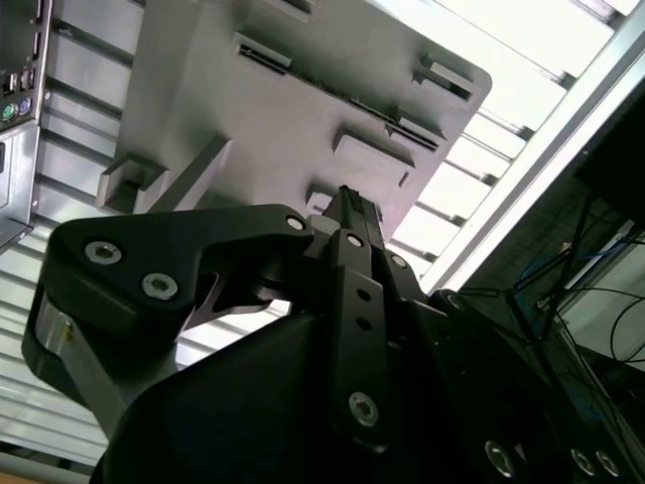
Along the camera's viewing axis, the spot at pixel (559, 187) is 114 cm out.
Along the camera's viewing axis, the spot at pixel (551, 67) is 25 cm out.
Along the camera's viewing axis, the spot at pixel (464, 31) is 25 cm out.
Along the camera's viewing axis, the spot at pixel (195, 164) is 23 cm out.
Along the camera's viewing axis, the spot at pixel (494, 176) is 30 cm out.
Along the camera's viewing axis, the spot at pixel (302, 144) is 28 cm out.
Looking through the camera, the spot at pixel (284, 71) is about 24 cm away.
distance from the spot at pixel (302, 144) to the spot at pixel (464, 31) is roughly 12 cm
